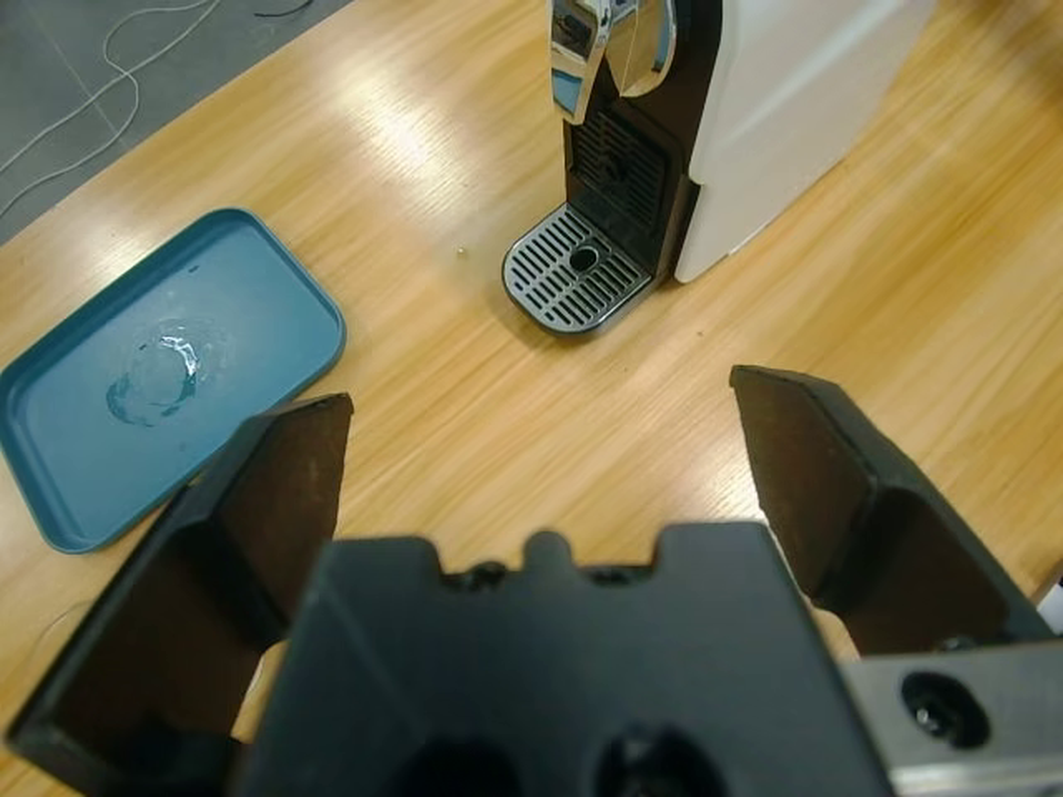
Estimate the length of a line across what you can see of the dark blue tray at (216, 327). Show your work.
Real size ~ 24.2 cm
Edge pixels: (19, 485), (298, 262)
Apparent size = sqrt((298 - 19)**2 + (485 - 262)**2) = 357 px
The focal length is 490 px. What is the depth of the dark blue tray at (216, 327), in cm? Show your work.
Distance from the camera = focal length * real size / apparent size = 490 * 24.2 / 357 = 33.2 cm
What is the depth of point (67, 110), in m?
1.503
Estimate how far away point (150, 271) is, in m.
0.367
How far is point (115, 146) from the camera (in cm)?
143.5
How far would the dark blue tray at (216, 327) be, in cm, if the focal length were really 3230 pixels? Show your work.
Distance from the camera = focal length * real size / apparent size = 3230 * 24.2 / 357 = 219.0 cm
